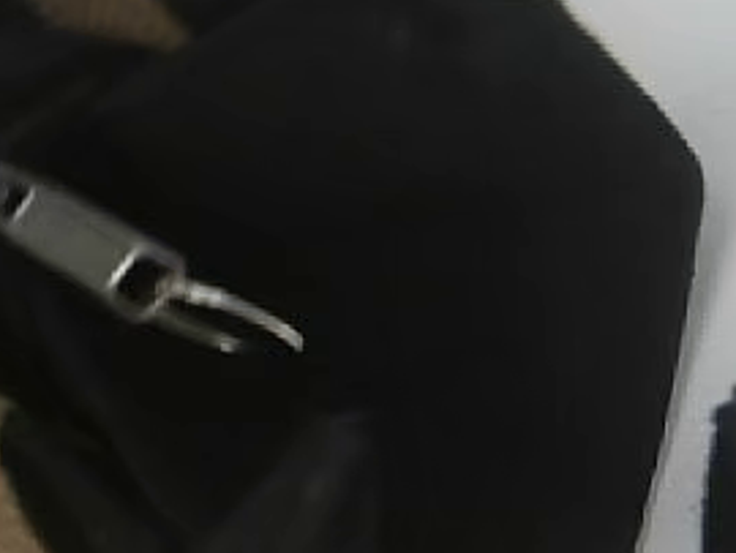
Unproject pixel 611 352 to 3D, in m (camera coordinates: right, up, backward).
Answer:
(0.052, -0.016, -0.282)

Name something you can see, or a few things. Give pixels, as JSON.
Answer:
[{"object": "bag", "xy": [470, 183]}]

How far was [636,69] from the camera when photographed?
1.073ft

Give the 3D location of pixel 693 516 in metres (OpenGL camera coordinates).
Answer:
(0.075, -0.055, -0.302)

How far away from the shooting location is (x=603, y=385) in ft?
0.923

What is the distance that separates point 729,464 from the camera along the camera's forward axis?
4.15 inches

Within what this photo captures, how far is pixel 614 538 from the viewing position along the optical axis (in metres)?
0.288

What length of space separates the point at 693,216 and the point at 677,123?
0.032 metres

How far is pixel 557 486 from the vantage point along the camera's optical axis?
10.88 inches

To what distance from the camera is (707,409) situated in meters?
0.305

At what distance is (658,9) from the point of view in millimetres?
328

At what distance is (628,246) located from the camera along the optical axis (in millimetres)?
284
